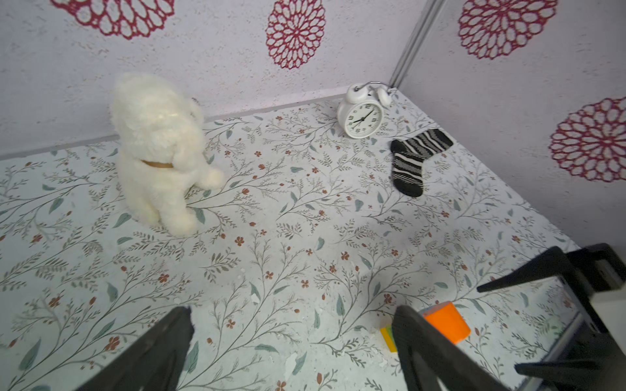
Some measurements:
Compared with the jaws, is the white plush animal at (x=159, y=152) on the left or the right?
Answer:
Left
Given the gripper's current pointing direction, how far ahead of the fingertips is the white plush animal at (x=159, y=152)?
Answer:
About 20.7 centimetres
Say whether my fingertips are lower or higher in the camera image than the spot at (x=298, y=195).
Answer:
Lower
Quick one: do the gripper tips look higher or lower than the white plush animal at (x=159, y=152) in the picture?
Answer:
Lower
